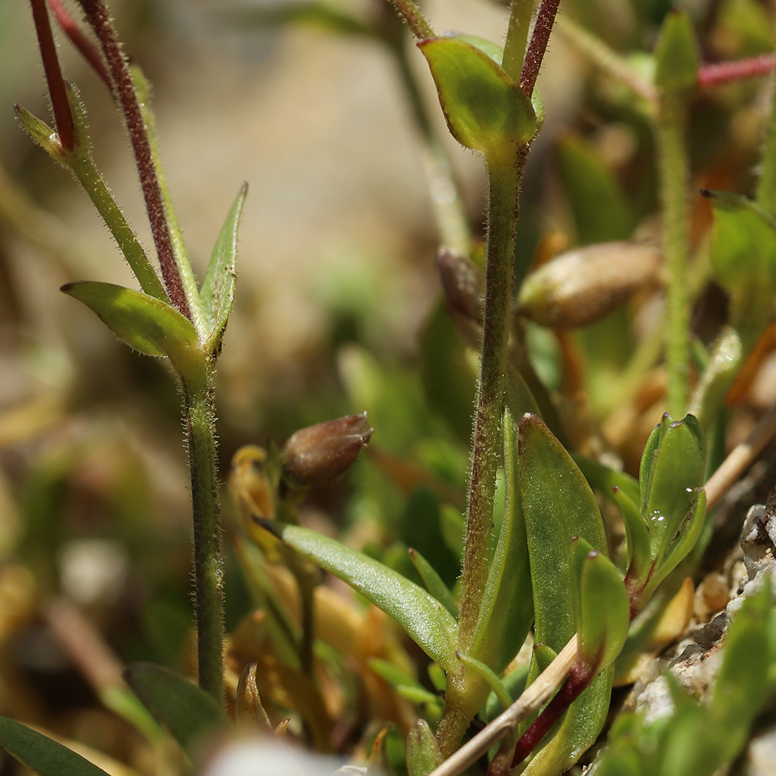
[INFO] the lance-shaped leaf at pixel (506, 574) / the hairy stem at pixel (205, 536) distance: 1.4 cm.
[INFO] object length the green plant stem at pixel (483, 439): 2.8 cm.
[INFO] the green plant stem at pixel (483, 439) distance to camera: 6.2 cm.
